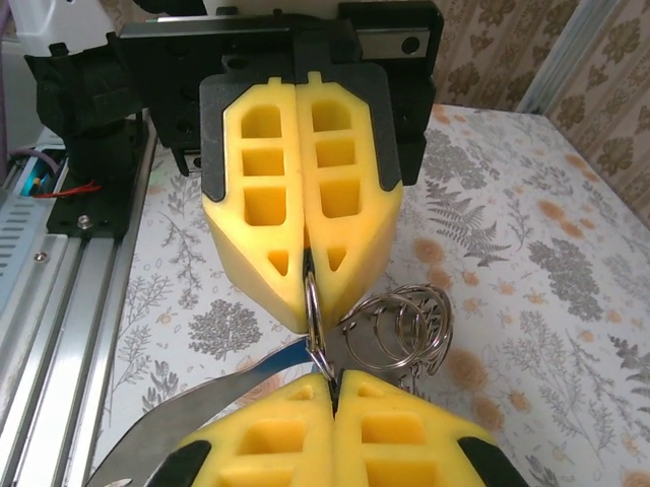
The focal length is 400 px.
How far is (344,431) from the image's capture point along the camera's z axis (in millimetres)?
65

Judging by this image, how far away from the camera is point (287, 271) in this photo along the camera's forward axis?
9.4cm

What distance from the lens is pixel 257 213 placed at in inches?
4.11

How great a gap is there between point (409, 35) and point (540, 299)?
0.409m

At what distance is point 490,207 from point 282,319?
512 mm

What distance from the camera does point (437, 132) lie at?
2.168 ft

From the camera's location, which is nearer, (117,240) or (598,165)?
(117,240)

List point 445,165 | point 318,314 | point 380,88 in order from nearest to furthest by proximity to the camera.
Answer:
point 318,314 < point 380,88 < point 445,165

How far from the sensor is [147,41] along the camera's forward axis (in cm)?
11.6

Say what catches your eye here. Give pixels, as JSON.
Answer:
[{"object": "grey keyring", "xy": [416, 340]}, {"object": "thin wire ring", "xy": [313, 324]}]

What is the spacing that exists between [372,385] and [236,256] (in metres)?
0.044

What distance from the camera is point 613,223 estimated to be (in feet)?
1.915

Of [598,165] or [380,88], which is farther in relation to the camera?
[598,165]

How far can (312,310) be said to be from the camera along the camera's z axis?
0.092m

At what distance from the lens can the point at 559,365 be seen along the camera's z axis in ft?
1.303

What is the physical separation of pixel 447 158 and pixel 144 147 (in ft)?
1.414

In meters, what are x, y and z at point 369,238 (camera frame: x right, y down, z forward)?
(0.010, -0.001, 0.097)

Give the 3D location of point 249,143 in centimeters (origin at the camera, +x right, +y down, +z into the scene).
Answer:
(-2.0, -2.6, 10.3)
